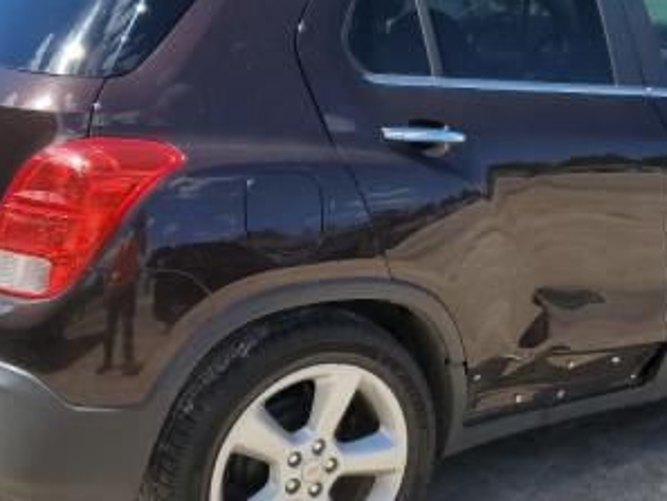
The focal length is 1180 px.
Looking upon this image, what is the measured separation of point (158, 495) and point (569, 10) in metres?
1.78

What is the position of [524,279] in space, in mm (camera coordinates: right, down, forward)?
(524, 80, 3211)

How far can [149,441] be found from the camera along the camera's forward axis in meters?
2.75

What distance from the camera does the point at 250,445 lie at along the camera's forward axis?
9.46 feet

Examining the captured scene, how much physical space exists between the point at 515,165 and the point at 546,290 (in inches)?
15.1

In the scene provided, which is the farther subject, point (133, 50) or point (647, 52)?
point (647, 52)

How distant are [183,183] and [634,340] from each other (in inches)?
61.4

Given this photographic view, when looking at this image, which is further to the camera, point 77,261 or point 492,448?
point 492,448

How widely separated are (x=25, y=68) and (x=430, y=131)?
0.99 metres

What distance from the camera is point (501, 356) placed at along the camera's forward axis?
3248 mm

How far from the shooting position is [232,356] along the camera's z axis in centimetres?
278

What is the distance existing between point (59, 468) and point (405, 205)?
3.33 ft

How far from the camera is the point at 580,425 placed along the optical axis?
4207 millimetres

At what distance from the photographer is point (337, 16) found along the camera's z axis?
295 centimetres

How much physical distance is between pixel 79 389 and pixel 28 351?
0.14 metres

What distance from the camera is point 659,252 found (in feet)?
11.4

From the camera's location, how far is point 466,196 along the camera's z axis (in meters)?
3.03

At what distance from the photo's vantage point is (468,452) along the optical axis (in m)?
4.01

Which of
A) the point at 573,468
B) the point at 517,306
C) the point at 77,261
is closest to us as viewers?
the point at 77,261

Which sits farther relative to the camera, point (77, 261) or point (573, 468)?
point (573, 468)

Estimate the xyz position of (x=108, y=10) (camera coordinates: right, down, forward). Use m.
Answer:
(-0.53, -0.57, 2.83)

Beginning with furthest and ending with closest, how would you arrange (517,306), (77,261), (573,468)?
(573,468)
(517,306)
(77,261)

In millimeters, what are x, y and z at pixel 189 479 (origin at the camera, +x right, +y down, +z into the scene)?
(-332, 532, 2801)
